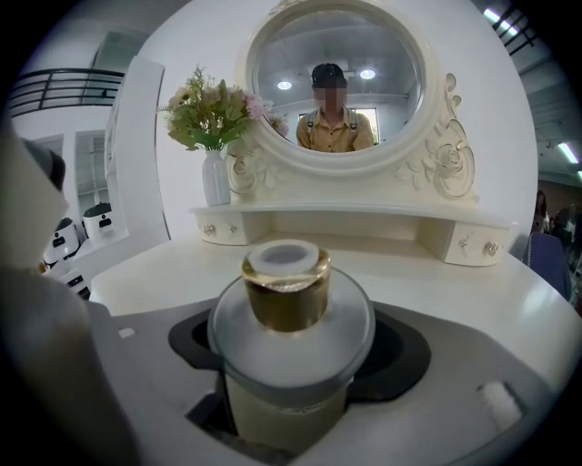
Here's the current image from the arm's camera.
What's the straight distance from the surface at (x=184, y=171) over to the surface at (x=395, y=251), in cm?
It's about 78.7 cm.
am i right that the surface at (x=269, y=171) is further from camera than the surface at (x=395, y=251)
yes
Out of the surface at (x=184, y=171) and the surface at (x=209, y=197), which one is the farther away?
That's the surface at (x=184, y=171).
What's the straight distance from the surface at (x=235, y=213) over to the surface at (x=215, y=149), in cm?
The distance is about 16.1 cm.
